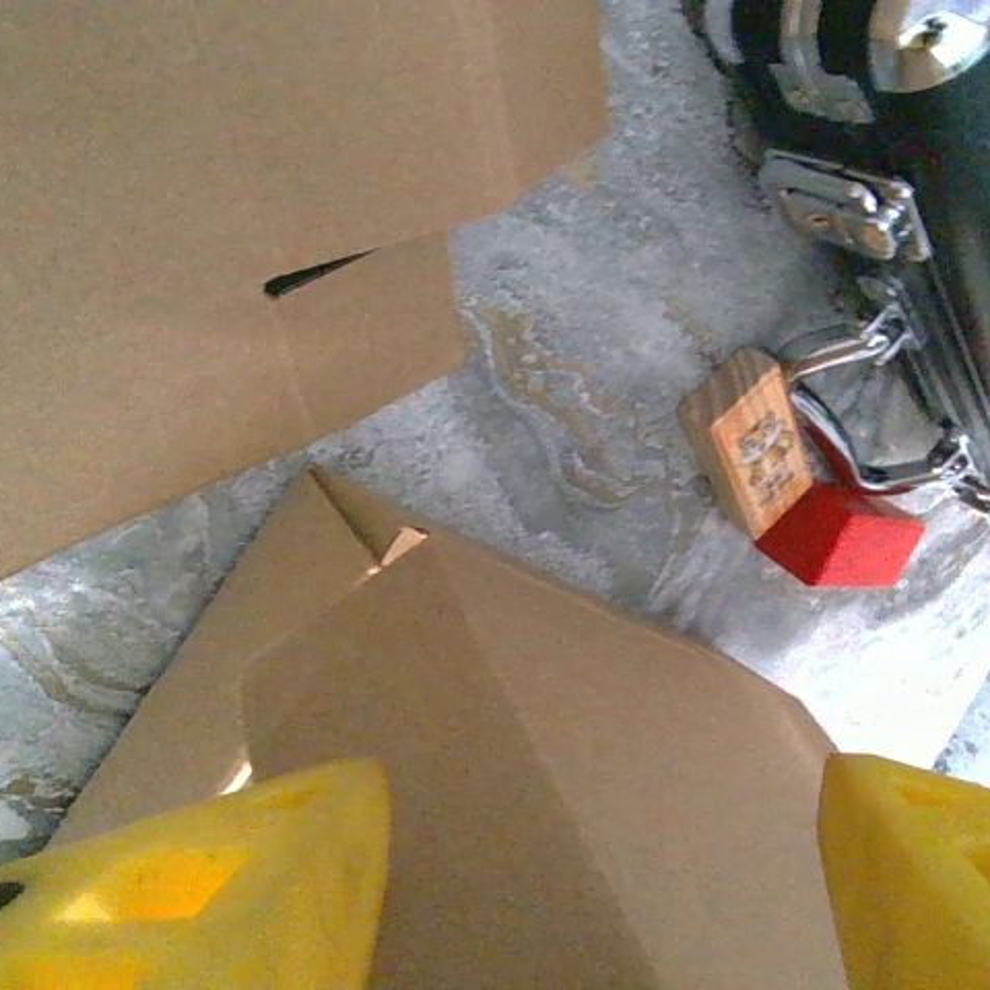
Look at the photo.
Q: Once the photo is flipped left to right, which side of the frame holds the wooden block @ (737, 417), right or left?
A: left
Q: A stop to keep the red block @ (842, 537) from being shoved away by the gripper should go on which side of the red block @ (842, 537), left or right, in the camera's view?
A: right
